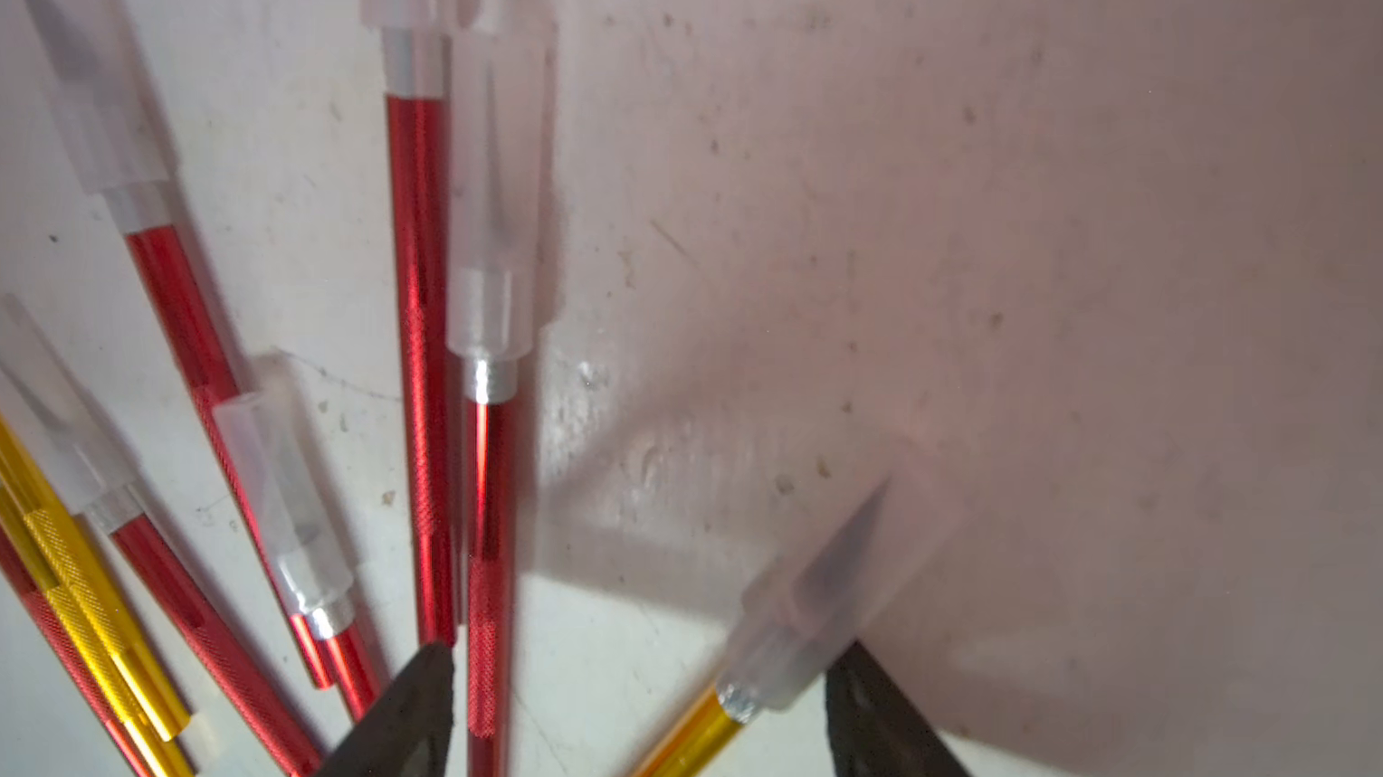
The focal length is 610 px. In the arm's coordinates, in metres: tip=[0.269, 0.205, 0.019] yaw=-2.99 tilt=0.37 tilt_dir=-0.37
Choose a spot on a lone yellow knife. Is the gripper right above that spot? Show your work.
Lone yellow knife: at (677, 755)
Going straight down, the gripper lands at: (669, 617)
Error right in the picture: about 0.003 m
Error up in the picture: about -0.025 m
Picture right, in the arm's axes = (cos(yaw), sin(yaw)) = (cos(-2.99), sin(-2.99)) = (-0.989, -0.151)
Picture up, in the arm's axes = (-sin(yaw), cos(yaw)) = (0.151, -0.989)
Move = error right * picture right + error up * picture up = 0.003 * (-0.989, -0.151) + (-0.025) * (0.151, -0.989) = (-0.007, 0.024) m
Goal = tip + move = (0.269, 0.205) + (-0.007, 0.024) = (0.262, 0.229) m
Length of the move = sqrt((-0.007)^2 + 0.024^2) = 0.025 m
Lined up (within 0.02 m)? 0.025 >= 0.02, so no
